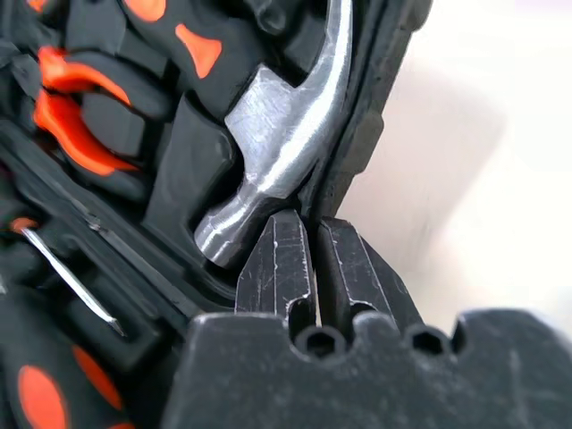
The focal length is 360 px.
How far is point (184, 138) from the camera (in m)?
0.098
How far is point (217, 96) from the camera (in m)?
0.094
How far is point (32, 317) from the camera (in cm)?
10.4
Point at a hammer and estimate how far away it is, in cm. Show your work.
Position in the image: (286, 151)
Edges: (199, 250), (352, 24)
Span in pixels = √((352 - 199)² + (250 - 24)²) = 273 px
Real span ≈ 6.8 cm
Depth = focal length · real span / span in pixels = 360 · 6.8 / 273 = 9.0 cm
